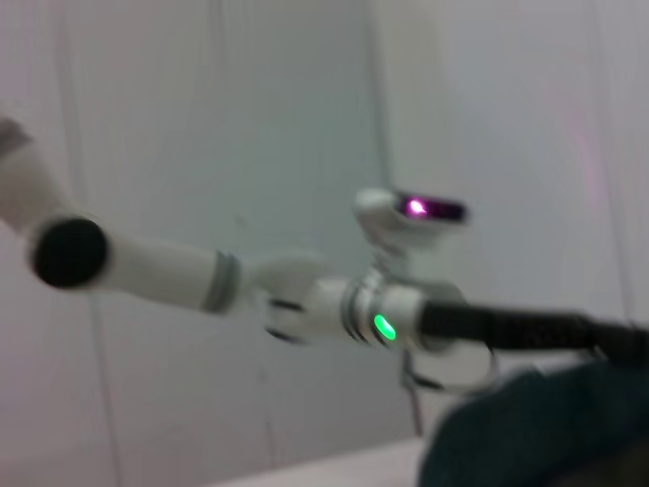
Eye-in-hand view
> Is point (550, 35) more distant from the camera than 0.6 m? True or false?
true
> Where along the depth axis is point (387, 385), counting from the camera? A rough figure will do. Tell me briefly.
Somewhere near 1.5 m.
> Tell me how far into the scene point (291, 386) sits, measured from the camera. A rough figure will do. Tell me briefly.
Approximately 1.5 m.
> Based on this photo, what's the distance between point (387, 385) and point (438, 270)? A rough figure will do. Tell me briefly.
Just about 0.4 m.
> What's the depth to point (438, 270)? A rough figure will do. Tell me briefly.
Estimated at 1.3 m.
